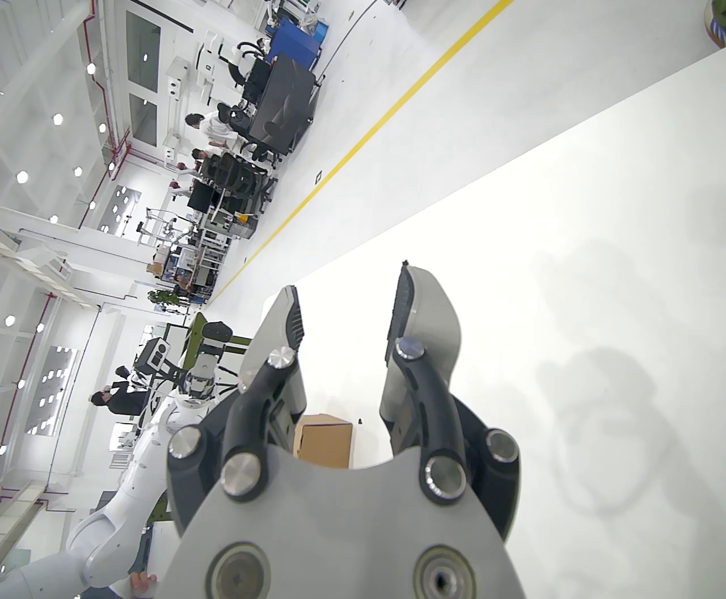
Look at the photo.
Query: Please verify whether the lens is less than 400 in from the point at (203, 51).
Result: yes
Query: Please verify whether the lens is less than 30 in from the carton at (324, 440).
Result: yes
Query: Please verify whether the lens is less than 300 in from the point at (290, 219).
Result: yes
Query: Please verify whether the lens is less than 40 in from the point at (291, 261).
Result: no
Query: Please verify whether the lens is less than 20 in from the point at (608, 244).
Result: yes
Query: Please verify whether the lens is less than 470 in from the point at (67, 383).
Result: yes
